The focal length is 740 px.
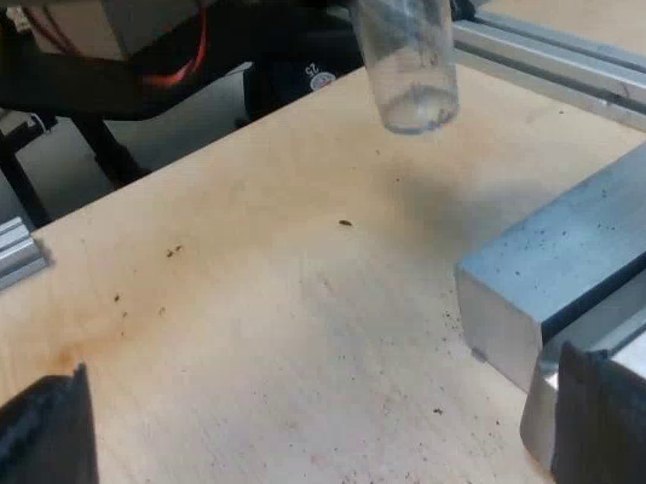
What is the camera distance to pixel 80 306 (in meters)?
0.430

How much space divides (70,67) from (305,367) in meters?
0.686

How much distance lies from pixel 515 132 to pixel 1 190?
194.9cm

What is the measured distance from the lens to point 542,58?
48.0 centimetres

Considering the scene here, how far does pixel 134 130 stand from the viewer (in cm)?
210.6

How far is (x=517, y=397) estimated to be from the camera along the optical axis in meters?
0.313

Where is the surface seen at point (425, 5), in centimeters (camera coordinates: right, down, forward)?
(4.2, -9.6, 30.4)

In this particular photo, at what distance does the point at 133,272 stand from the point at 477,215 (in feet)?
0.672

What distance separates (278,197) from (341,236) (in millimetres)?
65

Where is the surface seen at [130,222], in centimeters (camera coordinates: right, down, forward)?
(-12.7, -1.3, 48.9)

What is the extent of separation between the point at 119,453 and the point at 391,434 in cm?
12.6

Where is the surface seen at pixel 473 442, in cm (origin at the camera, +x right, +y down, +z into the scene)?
(6.1, 8.1, 30.1)

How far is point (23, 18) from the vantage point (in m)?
1.017

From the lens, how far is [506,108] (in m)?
0.492

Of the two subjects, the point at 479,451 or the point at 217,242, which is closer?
the point at 479,451

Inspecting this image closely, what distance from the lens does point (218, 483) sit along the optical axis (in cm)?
31.4

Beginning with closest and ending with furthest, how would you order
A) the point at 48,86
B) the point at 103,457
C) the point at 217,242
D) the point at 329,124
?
1. the point at 103,457
2. the point at 217,242
3. the point at 329,124
4. the point at 48,86

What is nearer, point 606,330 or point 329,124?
point 606,330

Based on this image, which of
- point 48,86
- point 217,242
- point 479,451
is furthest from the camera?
point 48,86

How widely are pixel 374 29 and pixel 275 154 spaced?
0.692 feet

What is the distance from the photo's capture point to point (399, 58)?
32.5 cm

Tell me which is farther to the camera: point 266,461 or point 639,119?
point 639,119

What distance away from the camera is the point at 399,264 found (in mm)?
396
